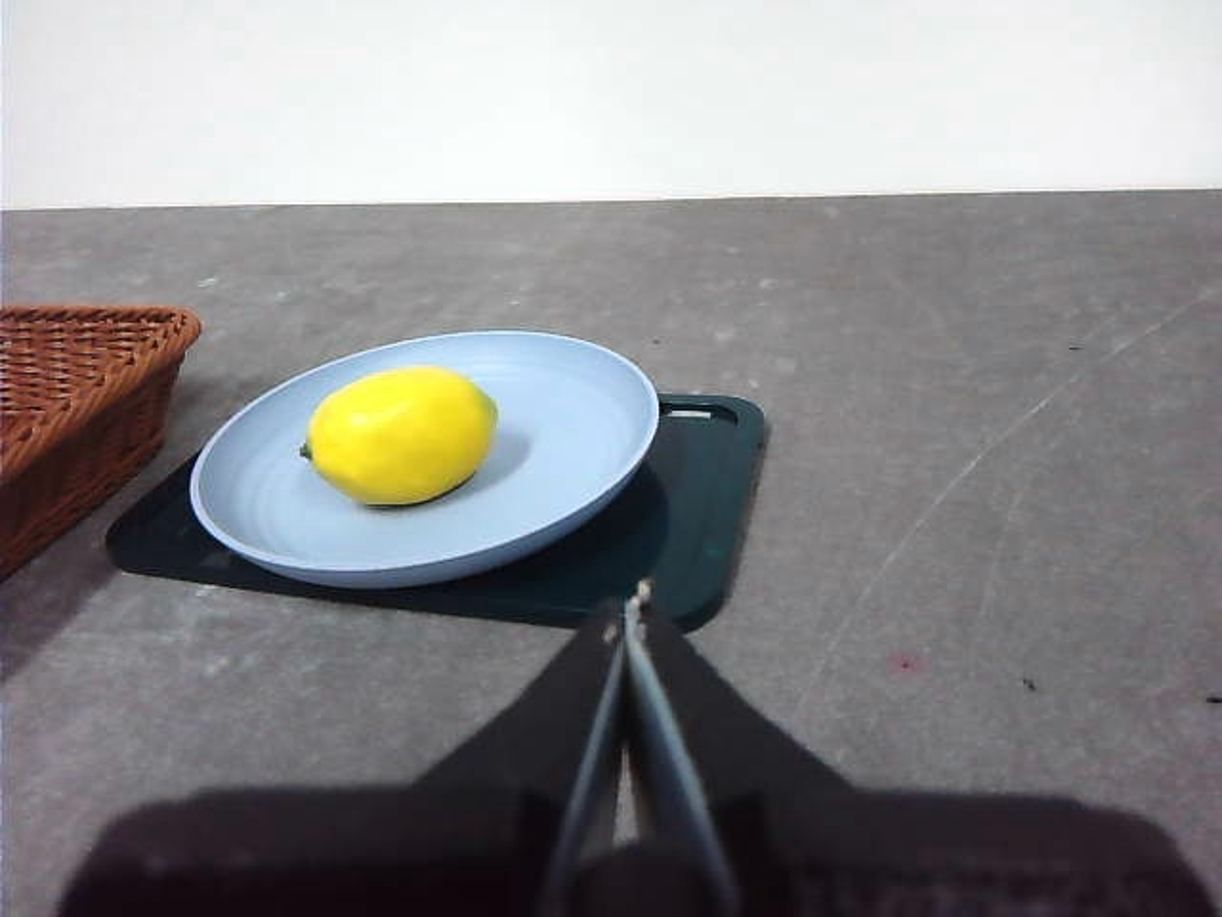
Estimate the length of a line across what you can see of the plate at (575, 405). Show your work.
Actual size ≈ 19.0 cm
Edge pixels: (194, 507), (658, 414)
Apparent size = √((658 - 194)² + (507 - 414)²) = 473 px
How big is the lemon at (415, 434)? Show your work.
Actual size ≈ 7.3 cm
Edge pixels: (308, 434), (493, 434)
Apparent size = 493 - 308 = 185 px
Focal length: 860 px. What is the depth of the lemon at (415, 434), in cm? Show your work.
Depth = focal length · actual size / apparent size = 860 · 7.3 / 185 = 33.9 cm
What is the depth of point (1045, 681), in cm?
27.2
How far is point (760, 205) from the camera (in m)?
0.715
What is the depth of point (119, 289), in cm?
66.9
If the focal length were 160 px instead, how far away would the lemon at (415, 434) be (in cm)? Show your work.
Depth = focal length · actual size / apparent size = 160 · 7.3 / 185 = 6.3 cm
